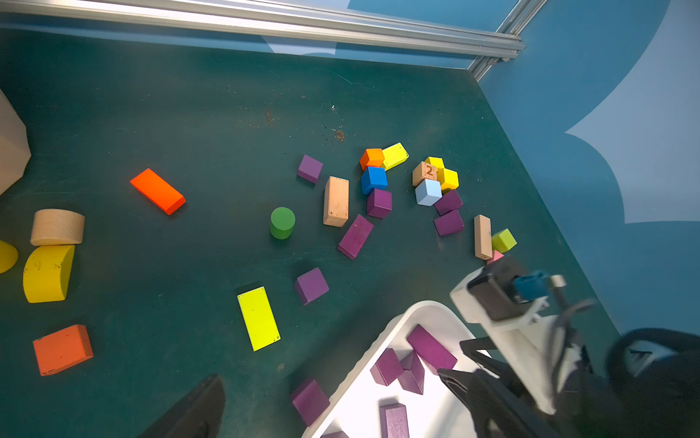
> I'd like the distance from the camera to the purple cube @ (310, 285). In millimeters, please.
284 millimeters
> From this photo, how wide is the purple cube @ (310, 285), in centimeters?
3.4 centimeters
